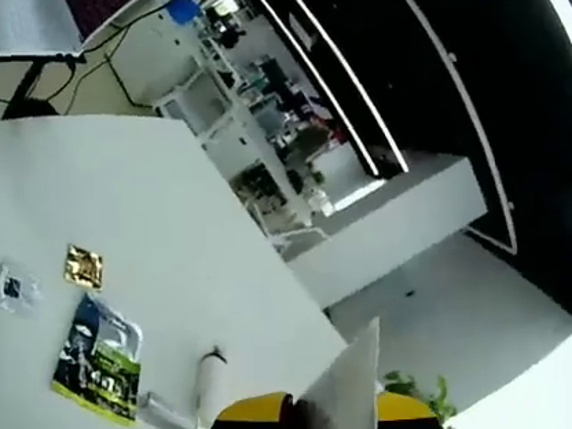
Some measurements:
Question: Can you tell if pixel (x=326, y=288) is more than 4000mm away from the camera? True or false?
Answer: False.

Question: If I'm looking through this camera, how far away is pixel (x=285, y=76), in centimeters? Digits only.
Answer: 545

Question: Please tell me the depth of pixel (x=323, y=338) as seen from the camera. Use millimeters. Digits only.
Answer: 1104

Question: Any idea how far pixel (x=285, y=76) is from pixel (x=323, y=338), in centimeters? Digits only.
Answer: 547

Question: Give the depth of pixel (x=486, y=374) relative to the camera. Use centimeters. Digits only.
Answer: 184

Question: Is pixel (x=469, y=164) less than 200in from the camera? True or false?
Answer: True.

